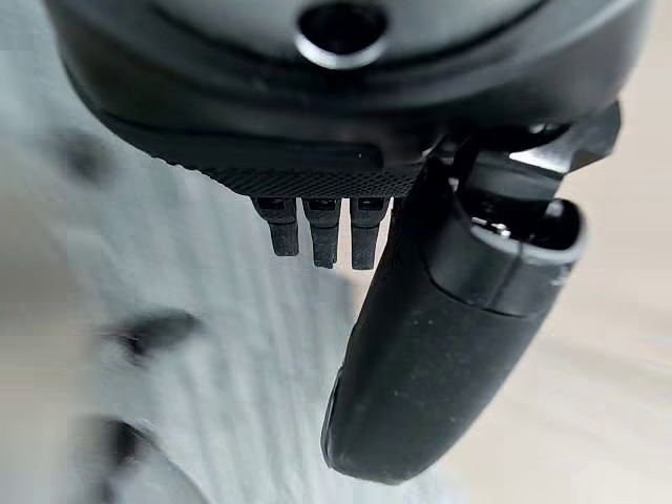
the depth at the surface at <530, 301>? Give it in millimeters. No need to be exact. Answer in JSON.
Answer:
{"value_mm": 53}
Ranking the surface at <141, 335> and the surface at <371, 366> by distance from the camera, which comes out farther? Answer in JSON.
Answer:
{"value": "surface at <141, 335>"}
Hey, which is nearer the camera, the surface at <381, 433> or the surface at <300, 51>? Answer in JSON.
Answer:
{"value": "surface at <300, 51>"}
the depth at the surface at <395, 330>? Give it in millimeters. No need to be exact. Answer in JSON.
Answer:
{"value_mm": 66}
